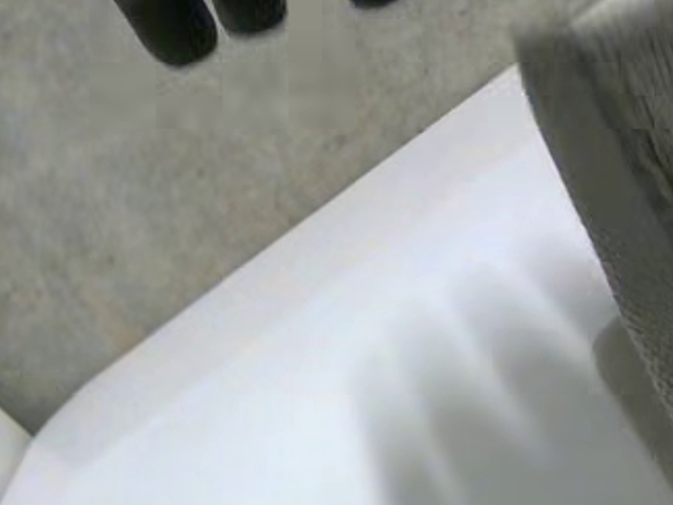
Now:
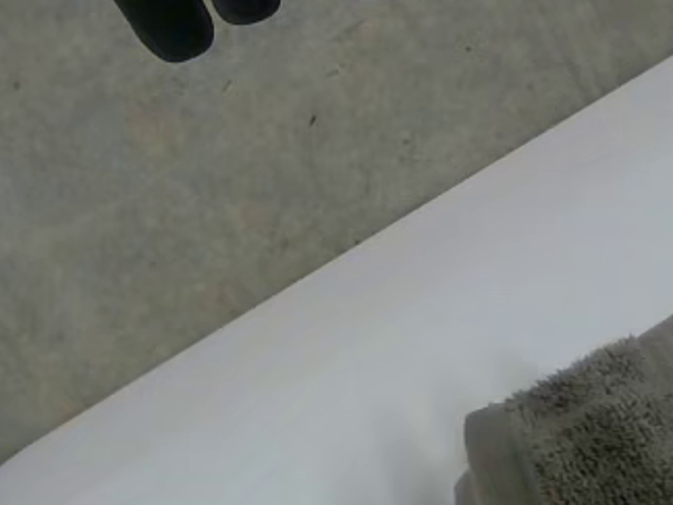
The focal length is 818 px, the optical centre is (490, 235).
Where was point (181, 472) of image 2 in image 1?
[260, 380]
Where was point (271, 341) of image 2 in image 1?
[339, 239]
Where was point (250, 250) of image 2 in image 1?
[304, 149]
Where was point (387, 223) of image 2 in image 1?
[450, 107]
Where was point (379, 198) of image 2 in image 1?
[438, 80]
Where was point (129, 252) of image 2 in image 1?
[174, 161]
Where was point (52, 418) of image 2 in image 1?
[115, 348]
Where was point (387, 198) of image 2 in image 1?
[447, 79]
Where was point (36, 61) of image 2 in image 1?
out of view
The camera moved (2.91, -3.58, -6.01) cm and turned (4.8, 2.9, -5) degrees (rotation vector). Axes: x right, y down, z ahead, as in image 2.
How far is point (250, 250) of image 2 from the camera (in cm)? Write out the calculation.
In image 1: (304, 149)
Lens distortion: small
Without the rotation = (304, 149) rotated by (-4.8, -2.9, 5) degrees = (267, 199)
Shift in y = 199 − 250 = -51 px
Pixels from centre = 199 − 235 = -36 px
Depth = (focal length × move down − pixels from centre × move ahead) / shift = (818 × (-3.58) − (-36) × (-6.01)) / (-51) = (-2928.44 − 216.36) / (-51) = -3144.8 / (-51) = 61.7 cm
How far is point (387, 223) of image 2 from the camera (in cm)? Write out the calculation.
In image 1: (450, 107)
Lens distortion: small
Without the rotation = (450, 107) rotated by (-4.8, -2.9, 5) degrees = (417, 171)
Shift in y = 171 − 223 = -52 px
Pixels from centre = 171 − 235 = -64 px
Depth = (focal length × move down − pixels from centre × move ahead) / shift = (818 × (-3.58) − (-64) × (-6.01)) / (-52) = (-2928.44 − 384.64) / (-52) = -3313.08 / (-52) = 63.7 cm
